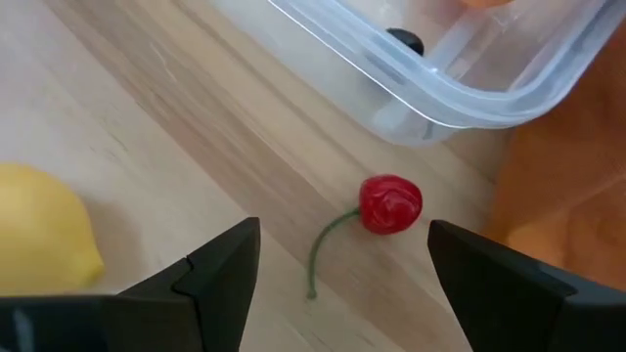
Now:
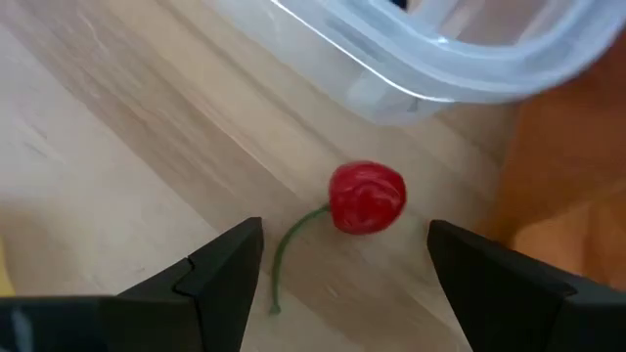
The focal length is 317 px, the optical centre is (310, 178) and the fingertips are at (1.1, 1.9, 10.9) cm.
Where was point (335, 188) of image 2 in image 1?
[366, 194]
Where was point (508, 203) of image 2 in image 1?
[503, 209]
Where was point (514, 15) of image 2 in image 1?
[506, 68]
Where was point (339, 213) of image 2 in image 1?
[368, 215]
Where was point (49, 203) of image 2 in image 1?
[123, 198]
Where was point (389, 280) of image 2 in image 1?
[405, 273]
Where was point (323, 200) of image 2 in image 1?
[351, 205]
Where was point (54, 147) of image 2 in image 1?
[128, 153]
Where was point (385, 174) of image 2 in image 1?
[406, 185]
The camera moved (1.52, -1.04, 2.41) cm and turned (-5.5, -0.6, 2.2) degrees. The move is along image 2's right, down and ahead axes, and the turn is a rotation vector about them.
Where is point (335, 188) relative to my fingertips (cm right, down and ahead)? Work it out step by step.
Match in image 1: (366, 194)
Lens distortion: small
Corrected for the turn = (366, 194) rotated by (5.5, 0.6, -2.2) degrees = (369, 161)
Disparity in x = 369 - 335 = 34 px
Pixels from centre = 369 - 310 = 59 px
Depth = (focal length * move right - pixels from centre * move ahead) / disparity = (317 * 1.52 - 59 * 2.41) / 34 = (481.84 - 142.19) / 34 = 339.65 / 34 = 10.0 cm
Right of the camera = (x - centre x) * depth / focal length = (335 - 310) * 10.0 / 317 = 0.8 cm
Down from the camera = (y - centre y) * depth / focal length = (188 - 178) * 10.0 / 317 = 0.3 cm
Offset = (right, down, depth) - fingertips = (0.8, 0.3, 10.0) - (1.1, 1.9, 10.9) = (-0.3, -1.6, -0.9) cm
Is that point where the fingertips would close? maybe
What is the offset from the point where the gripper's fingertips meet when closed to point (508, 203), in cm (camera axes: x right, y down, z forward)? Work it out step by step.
Match in image 1: (503, 209)
Lens distortion: small
Corrected for the turn = (503, 209) rotated by (5.5, 0.6, -2.2) degrees = (507, 171)
Disparity in y = 171 - 203 = -32 px
Pixels from centre = 171 - 178 = -7 px
Depth = (focal length * move down - pixels from centre * move ahead) / disparity = (317 * (-1.04) - (-7) * 2.41) / (-32) = (-329.68 - (-16.87)) / (-32) = -312.81 / (-32) = 9.8 cm
Right of the camera = (x - centre x) * depth / focal length = (508 - 310) * 9.8 / 317 = 6.1 cm
Down from the camera = (y - centre y) * depth / focal length = (203 - 178) * 9.8 / 317 = 0.8 cm
Offset = (right, down, depth) - fingertips = (6.1, 0.8, 9.8) - (1.1, 1.9, 10.9) = (5.0, -1.1, -1.1) cm
Is that point where the fingertips would close? no
